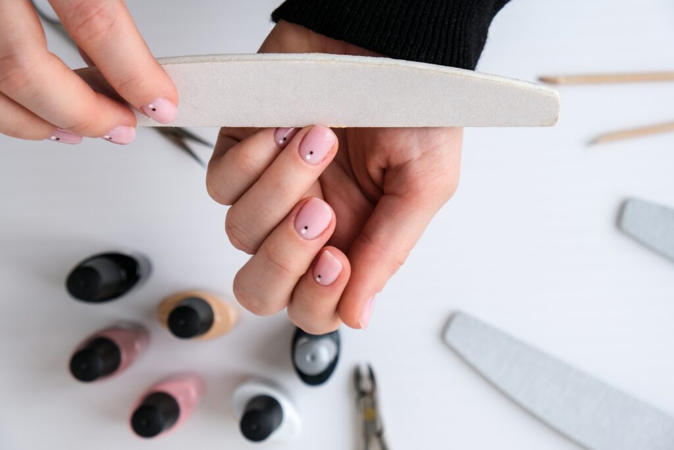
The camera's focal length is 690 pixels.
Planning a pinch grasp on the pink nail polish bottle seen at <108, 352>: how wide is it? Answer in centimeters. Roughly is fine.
About 2 centimeters, judging by the image.
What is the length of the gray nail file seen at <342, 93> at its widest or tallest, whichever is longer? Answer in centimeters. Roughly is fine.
My estimate is 16 centimeters.
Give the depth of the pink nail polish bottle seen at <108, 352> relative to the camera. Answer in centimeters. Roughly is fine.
Depth: 34 centimeters.
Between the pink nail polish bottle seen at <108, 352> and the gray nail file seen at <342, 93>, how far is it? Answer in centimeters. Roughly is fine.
They're about 19 centimeters apart.
